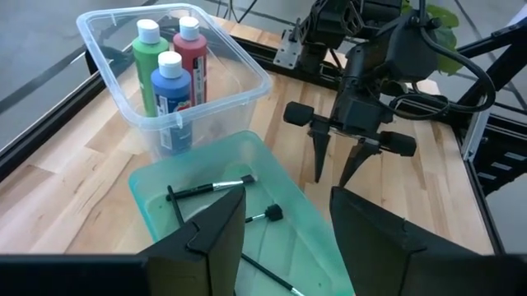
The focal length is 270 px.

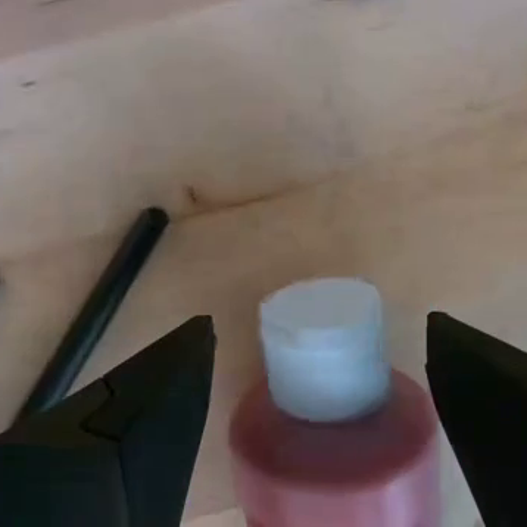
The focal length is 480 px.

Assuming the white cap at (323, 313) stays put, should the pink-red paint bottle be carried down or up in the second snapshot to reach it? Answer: up
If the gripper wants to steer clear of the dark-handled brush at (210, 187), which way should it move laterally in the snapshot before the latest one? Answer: right
